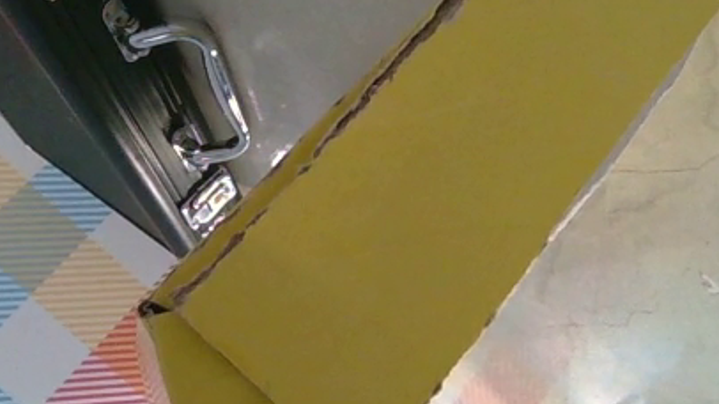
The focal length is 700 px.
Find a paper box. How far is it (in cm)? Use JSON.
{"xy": [309, 328], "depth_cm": 8.3}
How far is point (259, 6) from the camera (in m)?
0.284
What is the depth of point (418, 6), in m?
0.218
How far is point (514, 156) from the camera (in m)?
0.092
